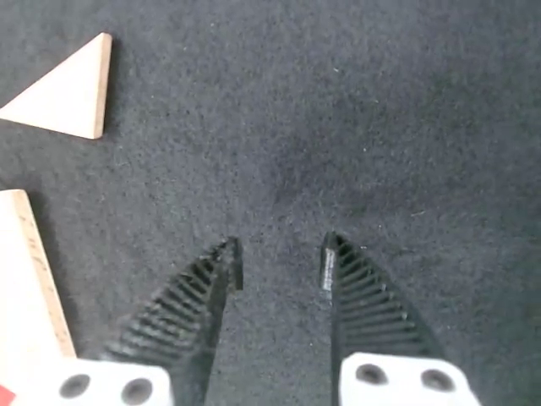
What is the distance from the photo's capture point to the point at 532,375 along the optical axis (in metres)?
0.15

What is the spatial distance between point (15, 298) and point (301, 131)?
0.13 m

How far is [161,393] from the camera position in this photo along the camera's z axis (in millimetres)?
73

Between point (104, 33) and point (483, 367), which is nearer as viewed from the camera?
point (104, 33)

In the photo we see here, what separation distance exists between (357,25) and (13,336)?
0.586ft

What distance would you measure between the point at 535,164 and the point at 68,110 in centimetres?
16.2

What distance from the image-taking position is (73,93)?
0.434ft

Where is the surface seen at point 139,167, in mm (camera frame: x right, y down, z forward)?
(-46, -11, 142)

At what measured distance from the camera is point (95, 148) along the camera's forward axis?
0.466ft

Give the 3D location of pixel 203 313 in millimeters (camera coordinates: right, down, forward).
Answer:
(-15, 28, 93)

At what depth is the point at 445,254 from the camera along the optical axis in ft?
0.46

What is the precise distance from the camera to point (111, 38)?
0.13 meters

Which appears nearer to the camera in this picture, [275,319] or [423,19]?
[423,19]

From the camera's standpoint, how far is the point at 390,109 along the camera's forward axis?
0.13 meters

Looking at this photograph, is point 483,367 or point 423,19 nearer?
point 423,19

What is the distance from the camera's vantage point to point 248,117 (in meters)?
0.14

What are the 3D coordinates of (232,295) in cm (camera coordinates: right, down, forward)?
(-1.3, 3.9, 15.1)

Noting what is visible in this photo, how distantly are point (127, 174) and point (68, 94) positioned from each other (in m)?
0.03

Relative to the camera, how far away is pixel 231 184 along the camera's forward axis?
141 mm

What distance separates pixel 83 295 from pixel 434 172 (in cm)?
14.3

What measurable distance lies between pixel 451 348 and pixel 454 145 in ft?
0.26
